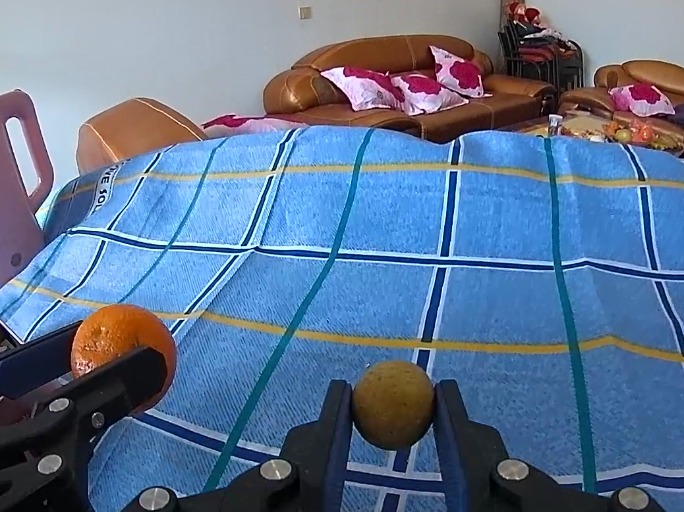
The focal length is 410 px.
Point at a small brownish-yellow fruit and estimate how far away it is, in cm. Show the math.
Pixel: (393, 404)
Opposite edges: (393, 360), (393, 450)
Span in pixels = 450 − 360 = 90 px
Physical span ≈ 2.6 cm
Distance = focal length × physical span ÷ span in pixels = 410 × 2.6 ÷ 90 = 11.8 cm
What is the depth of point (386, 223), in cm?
29.2
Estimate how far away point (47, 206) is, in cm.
40.0
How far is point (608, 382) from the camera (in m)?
0.167
